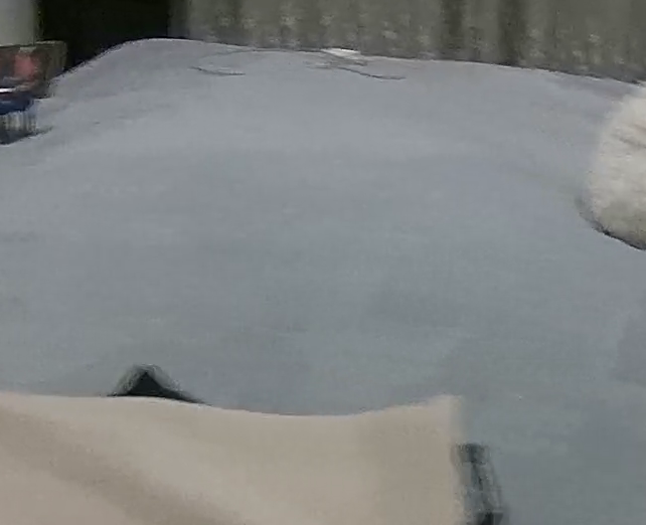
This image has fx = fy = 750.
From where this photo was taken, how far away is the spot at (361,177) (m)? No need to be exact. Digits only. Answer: 0.63
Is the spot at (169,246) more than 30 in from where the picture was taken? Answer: no
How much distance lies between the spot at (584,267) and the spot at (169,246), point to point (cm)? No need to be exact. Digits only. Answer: 26
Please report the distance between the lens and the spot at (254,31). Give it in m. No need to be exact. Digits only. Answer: 2.38
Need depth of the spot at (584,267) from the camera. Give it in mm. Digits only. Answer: 457
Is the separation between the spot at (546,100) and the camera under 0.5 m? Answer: no
